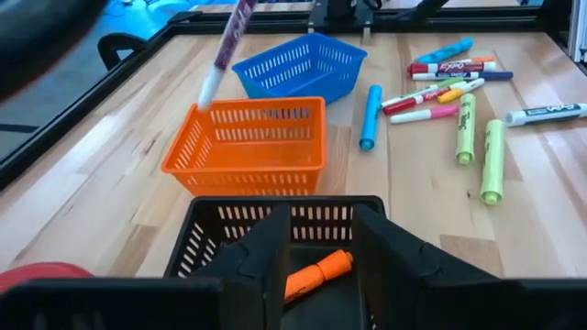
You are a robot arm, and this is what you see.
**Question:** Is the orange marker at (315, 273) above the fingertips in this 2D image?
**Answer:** no

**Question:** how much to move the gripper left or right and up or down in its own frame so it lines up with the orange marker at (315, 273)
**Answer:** right by 5 millimetres, down by 100 millimetres

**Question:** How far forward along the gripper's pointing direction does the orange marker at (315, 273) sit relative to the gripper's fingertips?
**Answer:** 92 millimetres

